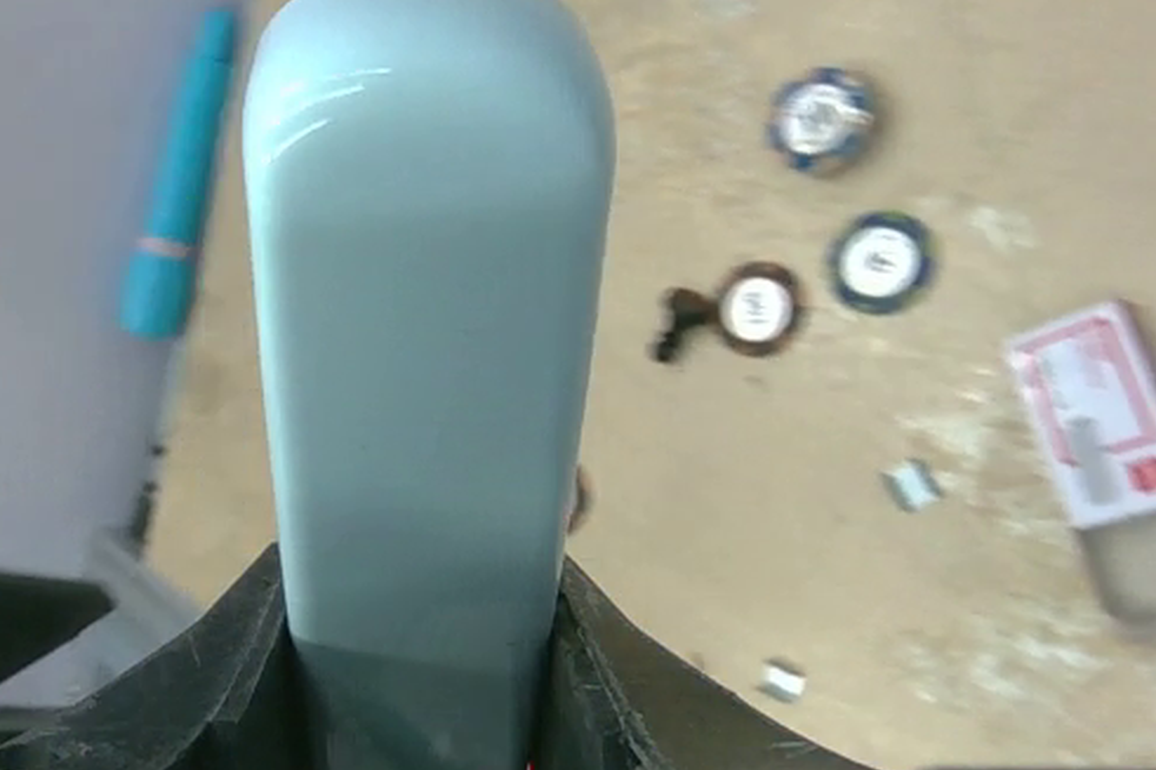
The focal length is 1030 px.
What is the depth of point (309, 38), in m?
0.074
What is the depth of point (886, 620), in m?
0.389
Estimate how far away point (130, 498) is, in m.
0.808
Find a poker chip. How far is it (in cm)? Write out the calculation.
Position in the image: (825, 107)
Edges: (821, 69), (821, 173)
Span in the image = 173 - 69 = 104 px
Actual span ≈ 4.0 cm
Depth = focal length * actual span / span in the image = 1030 * 4.0 / 104 = 39.6 cm
